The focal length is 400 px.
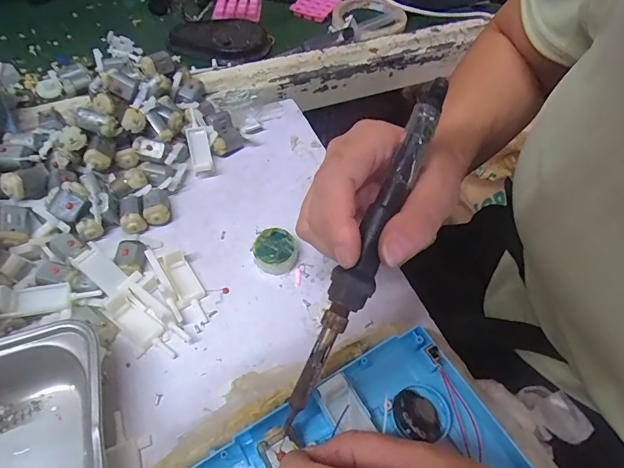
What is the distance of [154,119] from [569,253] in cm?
32.8

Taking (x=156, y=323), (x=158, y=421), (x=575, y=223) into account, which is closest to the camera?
(x=575, y=223)

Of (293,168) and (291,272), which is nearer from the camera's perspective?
(291,272)

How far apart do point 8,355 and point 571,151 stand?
1.104ft

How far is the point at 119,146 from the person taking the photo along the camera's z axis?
349 millimetres

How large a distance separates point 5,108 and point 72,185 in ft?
0.533

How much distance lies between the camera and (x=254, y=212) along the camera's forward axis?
33.9cm

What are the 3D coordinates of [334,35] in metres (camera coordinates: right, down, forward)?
(0.027, -0.235, 0.474)

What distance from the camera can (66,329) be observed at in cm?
23.1

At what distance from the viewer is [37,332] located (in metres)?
0.229

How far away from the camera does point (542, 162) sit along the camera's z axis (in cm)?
24.2

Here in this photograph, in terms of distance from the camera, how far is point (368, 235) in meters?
0.202

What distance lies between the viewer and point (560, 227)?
229 millimetres

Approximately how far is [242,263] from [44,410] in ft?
0.497

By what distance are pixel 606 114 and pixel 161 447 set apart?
30.4 centimetres

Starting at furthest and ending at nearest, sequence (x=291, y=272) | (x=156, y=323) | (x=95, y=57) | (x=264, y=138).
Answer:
(x=95, y=57), (x=264, y=138), (x=291, y=272), (x=156, y=323)

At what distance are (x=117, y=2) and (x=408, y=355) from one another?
58.7 cm

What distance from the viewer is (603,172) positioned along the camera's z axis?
0.670 feet

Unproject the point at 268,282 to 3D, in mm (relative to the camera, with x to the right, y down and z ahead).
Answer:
(-32, 36, 300)

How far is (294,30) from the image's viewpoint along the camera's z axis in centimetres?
51.0

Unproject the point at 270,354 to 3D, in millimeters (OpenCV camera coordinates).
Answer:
(-28, 81, 268)

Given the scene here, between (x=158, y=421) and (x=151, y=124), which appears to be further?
(x=151, y=124)
